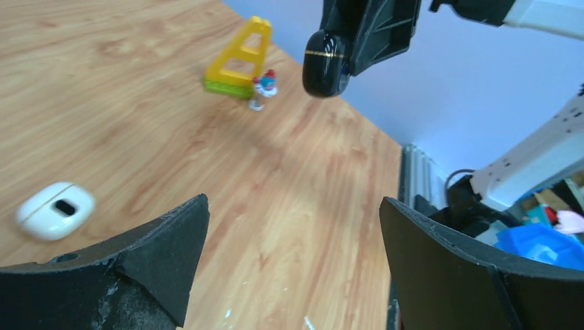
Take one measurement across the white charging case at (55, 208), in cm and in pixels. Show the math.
Physical size ≈ 4.6 cm
Opposite edges: (41, 190), (72, 231)
Size in pixels = sqrt((72 - 41)^2 + (231 - 190)^2) = 51 px
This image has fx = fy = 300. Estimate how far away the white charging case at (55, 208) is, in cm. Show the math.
Depth = focal length * physical size / size in pixels = 300 * 4.6 / 51 = 27.1 cm
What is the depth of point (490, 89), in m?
0.695
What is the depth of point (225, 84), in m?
0.512
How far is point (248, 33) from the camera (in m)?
0.451
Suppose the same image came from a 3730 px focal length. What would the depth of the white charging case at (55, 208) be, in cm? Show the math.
Depth = focal length * physical size / size in pixels = 3730 * 4.6 / 51 = 336.4 cm
